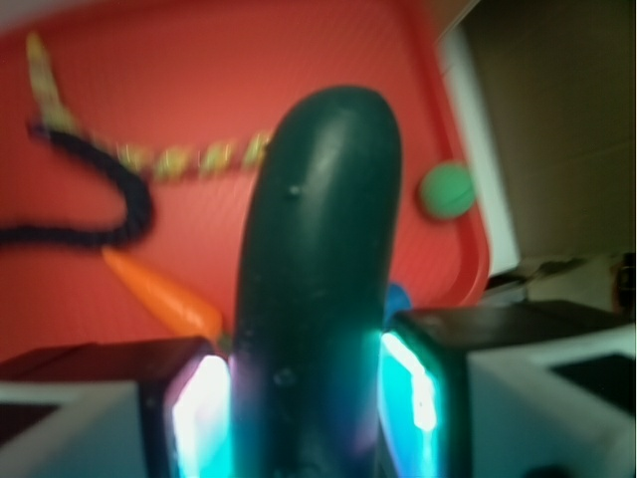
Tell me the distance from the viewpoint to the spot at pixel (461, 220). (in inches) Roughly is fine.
11 inches
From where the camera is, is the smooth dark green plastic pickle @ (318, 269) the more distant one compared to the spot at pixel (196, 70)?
nope
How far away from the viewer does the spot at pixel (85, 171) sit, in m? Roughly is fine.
0.23 meters
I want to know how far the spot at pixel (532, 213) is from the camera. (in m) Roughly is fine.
0.28 meters
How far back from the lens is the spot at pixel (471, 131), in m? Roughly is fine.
0.28 meters
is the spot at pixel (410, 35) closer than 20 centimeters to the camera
nope
